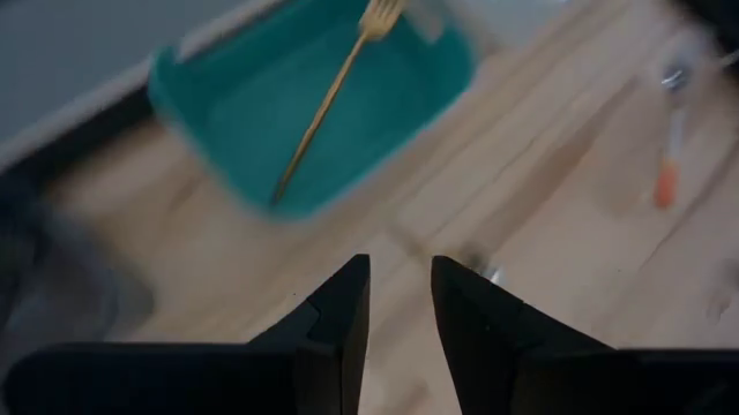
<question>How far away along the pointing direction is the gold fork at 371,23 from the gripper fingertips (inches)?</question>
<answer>approximately 8.6 in</answer>
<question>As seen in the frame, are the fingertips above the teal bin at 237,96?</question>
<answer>no</answer>
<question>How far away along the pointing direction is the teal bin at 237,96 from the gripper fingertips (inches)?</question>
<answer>approximately 8.9 in</answer>
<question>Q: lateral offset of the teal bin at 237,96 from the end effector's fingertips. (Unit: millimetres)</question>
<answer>left 122 mm</answer>
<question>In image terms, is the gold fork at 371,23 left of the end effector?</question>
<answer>yes</answer>
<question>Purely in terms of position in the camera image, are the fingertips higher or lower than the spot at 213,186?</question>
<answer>lower</answer>
